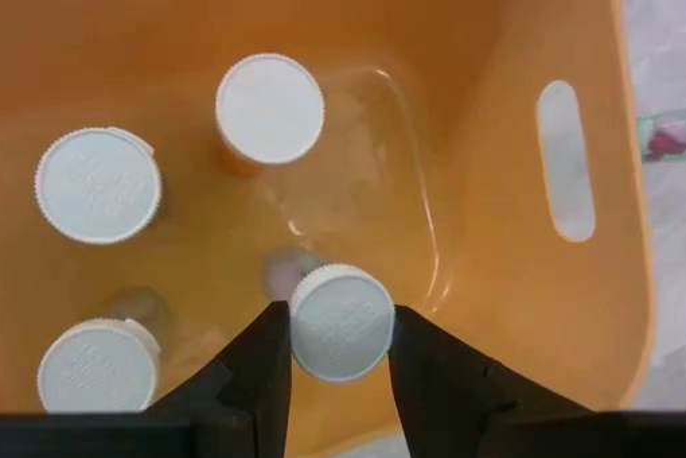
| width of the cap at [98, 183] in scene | 2.8 centimetres |
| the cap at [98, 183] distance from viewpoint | 10.0 centimetres |
